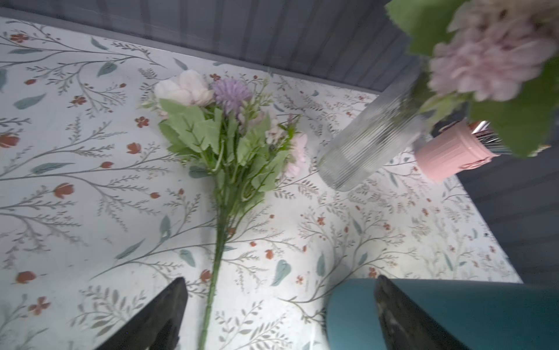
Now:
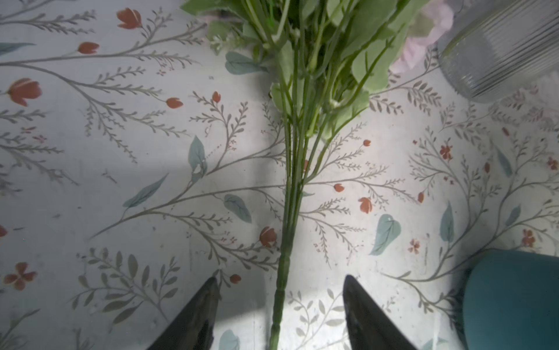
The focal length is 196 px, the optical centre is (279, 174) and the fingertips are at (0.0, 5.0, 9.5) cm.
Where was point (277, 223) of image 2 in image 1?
[211, 266]
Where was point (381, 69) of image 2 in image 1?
[269, 181]
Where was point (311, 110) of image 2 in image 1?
[231, 203]
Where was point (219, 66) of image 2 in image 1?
[184, 174]
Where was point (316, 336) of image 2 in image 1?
[232, 341]
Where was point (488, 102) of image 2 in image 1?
[347, 190]
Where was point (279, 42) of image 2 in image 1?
[216, 171]
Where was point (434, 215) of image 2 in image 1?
[313, 260]
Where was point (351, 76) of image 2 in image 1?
[252, 186]
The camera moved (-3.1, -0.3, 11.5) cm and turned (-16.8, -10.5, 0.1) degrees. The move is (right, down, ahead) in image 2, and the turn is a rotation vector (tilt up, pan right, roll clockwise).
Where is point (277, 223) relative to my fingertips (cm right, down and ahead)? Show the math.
Same point in image 1: (211, 266)
Lens distortion: small
Corrected for the turn = (211, 266) rotated by (16.8, 10.5, -0.1) degrees = (253, 200)
Parallax in x = 253 - 277 = -24 px
Pixels from centre = 253 - 279 = -26 px
Depth = (focal length · move right - pixels from centre · move ahead) / parallax = (196 · (-3.1) - (-26) · 11.5) / (-24) = (-607.6 - (-299)) / (-24) = -308.6 / (-24) = 12.9 cm
Right of the camera ≈ -0.1 cm
Down from the camera ≈ 3.0 cm
Offset = (right, down, depth) - fingertips = (-0.1, 3.0, 12.9) - (0.0, 5.0, 9.5) = (-0.1, -2.0, 3.4) cm
Is that point where the fingertips would close? no
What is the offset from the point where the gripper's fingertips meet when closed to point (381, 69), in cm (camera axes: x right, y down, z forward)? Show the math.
Same point in image 1: (269, 181)
Lens distortion: small
Corrected for the turn = (269, 181) rotated by (16.8, 10.5, -0.1) degrees = (306, 122)
Parallax in x = 306 - 381 = -75 px
Pixels from centre = 306 - 279 = 27 px
Depth = (focal length · move right - pixels from centre · move ahead) / parallax = (196 · (-3.1) - 27 · 11.5) / (-75) = (-607.6 - 310.5) / (-75) = -918.1 / (-75) = 12.2 cm
Right of the camera ≈ 6.3 cm
Down from the camera ≈ -6.1 cm
Offset = (right, down, depth) - fingertips = (6.3, -6.1, 12.2) - (0.0, 5.0, 9.5) = (6.3, -11.1, 2.7) cm
Is that point where the fingertips would close? no
